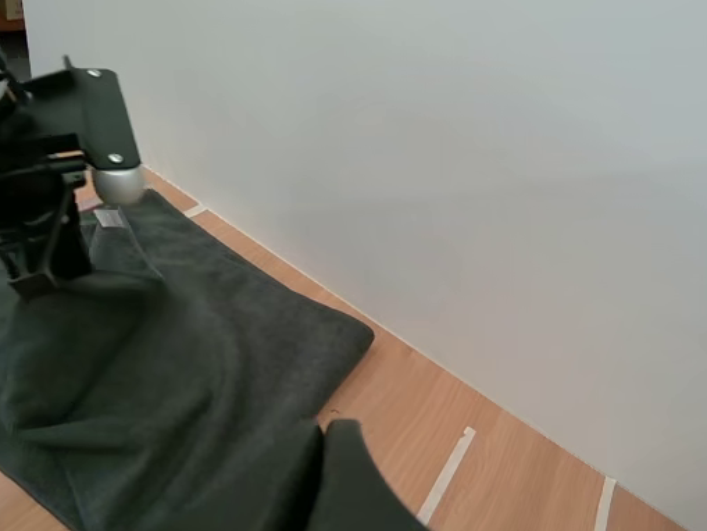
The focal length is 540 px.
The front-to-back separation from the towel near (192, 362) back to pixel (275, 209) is fourteen centimetres.
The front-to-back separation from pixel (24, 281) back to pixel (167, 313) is twenty-four centimetres.
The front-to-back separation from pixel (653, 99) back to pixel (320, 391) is fifteen centimetres.
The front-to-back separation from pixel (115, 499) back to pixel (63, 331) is eight centimetres.
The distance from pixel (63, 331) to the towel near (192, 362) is twelve centimetres.
